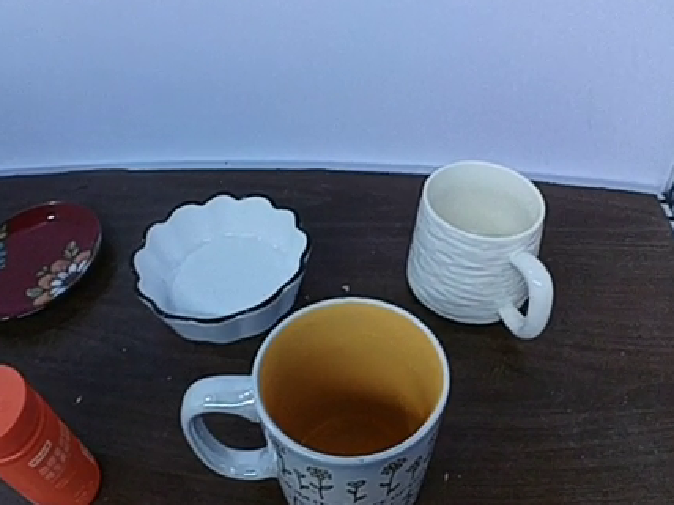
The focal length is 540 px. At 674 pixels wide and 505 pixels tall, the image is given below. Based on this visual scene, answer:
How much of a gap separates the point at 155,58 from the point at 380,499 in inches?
18.38

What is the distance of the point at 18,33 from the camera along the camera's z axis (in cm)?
48.3

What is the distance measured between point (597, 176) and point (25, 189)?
65.9 centimetres

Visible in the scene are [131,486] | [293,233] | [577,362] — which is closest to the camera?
[131,486]

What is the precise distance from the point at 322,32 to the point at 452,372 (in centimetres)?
32.7

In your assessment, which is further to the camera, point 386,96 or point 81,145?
point 81,145

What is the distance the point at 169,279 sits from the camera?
421 millimetres

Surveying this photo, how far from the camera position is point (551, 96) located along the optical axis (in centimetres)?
49.6

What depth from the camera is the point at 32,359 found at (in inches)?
14.97

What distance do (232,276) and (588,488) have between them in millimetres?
309

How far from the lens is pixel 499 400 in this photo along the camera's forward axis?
34.8 cm

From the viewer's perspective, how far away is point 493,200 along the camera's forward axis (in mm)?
400

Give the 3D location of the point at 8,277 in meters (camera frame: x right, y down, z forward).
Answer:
(-0.309, 0.020, 0.438)

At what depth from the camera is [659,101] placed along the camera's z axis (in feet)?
1.562

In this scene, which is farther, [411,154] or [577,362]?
[411,154]

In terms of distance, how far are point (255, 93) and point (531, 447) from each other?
41.5 cm

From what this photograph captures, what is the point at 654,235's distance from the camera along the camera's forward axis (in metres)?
0.467

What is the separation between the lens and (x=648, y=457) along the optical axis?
0.307 m

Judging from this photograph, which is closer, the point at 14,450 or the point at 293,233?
the point at 14,450

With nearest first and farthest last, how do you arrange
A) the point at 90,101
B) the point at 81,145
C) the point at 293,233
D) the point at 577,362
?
the point at 577,362 → the point at 293,233 → the point at 90,101 → the point at 81,145

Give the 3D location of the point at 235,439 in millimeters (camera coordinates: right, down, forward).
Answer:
(-66, 123, 332)

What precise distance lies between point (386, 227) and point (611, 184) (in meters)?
0.287

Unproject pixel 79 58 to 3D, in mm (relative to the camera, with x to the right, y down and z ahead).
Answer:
(-274, -214, 506)
